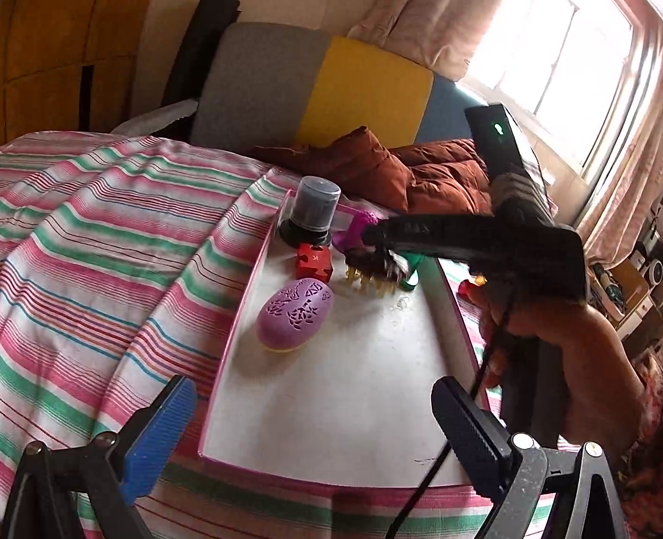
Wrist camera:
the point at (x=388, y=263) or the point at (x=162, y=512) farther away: point at (x=388, y=263)
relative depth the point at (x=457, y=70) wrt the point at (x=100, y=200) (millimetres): 573
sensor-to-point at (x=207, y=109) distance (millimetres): 848
